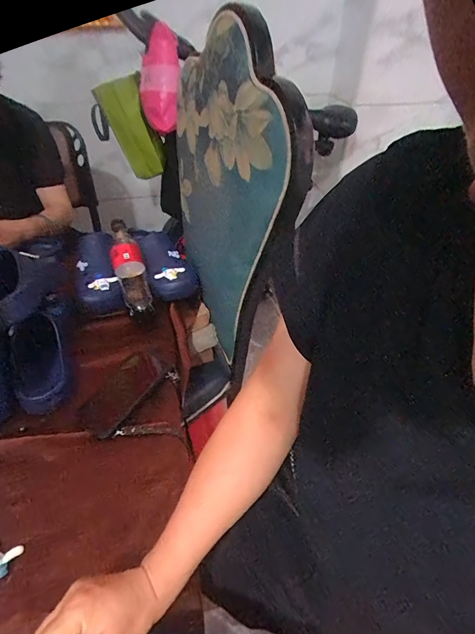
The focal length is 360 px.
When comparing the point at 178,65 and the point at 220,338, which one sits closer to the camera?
the point at 220,338

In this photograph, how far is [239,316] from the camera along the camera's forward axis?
74.6 centimetres

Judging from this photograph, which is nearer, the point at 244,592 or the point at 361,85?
the point at 244,592

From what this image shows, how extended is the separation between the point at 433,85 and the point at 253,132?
140.8 centimetres

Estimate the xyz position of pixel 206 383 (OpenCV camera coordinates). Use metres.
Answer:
(-0.072, 0.154, 0.844)

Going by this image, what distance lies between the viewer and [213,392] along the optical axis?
0.85 m

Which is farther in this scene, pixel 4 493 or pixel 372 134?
pixel 372 134

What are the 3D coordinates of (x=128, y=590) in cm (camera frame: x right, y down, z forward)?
(-10.0, 25.1, 33.6)

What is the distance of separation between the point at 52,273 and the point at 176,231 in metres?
0.31

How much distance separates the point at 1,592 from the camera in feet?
1.33

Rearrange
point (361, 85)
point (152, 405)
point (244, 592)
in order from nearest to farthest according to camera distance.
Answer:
point (244, 592) < point (152, 405) < point (361, 85)

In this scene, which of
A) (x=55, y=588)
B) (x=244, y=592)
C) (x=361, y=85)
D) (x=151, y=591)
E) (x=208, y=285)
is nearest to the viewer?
(x=151, y=591)

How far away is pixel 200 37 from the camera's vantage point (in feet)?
3.26

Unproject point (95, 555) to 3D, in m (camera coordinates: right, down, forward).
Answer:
(-0.174, 0.292, 0.447)

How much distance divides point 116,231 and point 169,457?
52.0cm

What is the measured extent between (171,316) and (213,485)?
0.46 meters

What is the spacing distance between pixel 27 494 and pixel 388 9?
178.8 centimetres

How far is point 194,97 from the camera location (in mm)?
647

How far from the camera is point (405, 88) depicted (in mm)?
1457

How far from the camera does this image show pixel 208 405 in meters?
0.85

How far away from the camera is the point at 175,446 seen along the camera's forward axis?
1.782 feet

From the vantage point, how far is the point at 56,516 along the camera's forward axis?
0.47 m

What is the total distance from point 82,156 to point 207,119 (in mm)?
835
